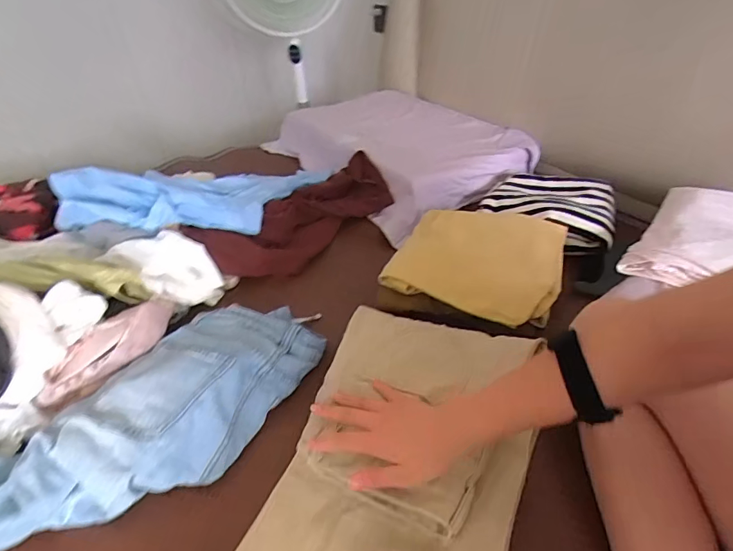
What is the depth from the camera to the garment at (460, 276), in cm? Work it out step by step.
Edges: (404, 241), (561, 290)
True size across the view ~ 26.4 cm
Size in the image = sqrt((561 - 404)**2 + (290 - 241)**2) = 164 px
Focal length ~ 440 px
Depth = focal length * true size / size in the image = 440 * 26.4 / 164 = 70.8 cm
